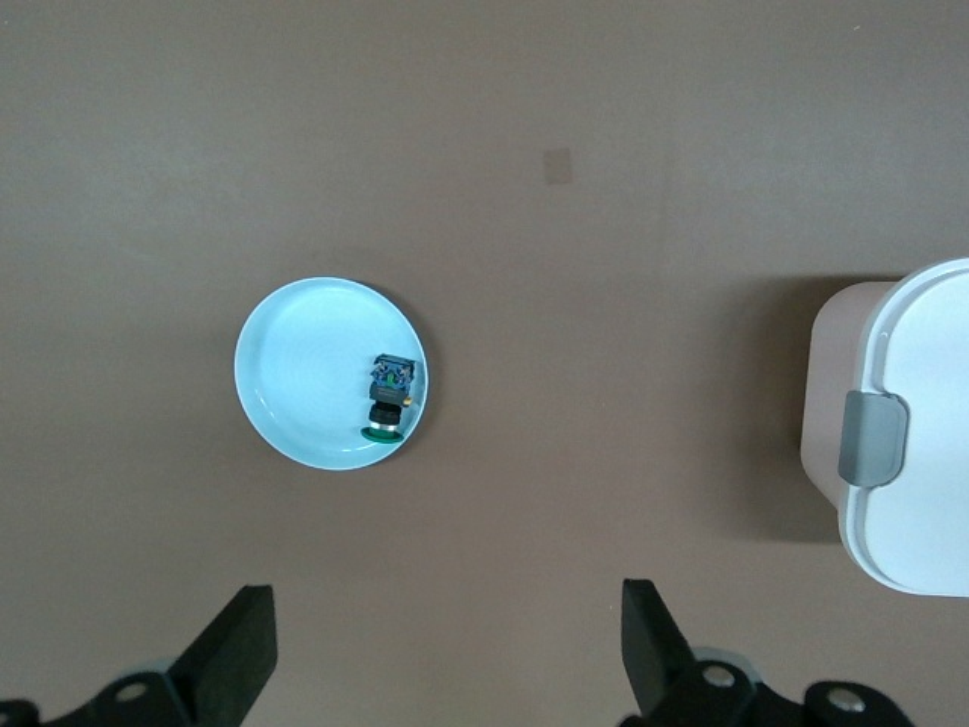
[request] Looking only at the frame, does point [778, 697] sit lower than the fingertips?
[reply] Yes.
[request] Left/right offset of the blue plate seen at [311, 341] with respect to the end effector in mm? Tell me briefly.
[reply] 160 millimetres left or so.
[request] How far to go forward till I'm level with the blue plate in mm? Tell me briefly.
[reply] The blue plate: 400 millimetres.
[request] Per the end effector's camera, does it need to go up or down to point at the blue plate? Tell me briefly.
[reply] Up, as the camera sees it.
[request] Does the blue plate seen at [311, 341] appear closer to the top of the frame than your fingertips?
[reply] Yes.
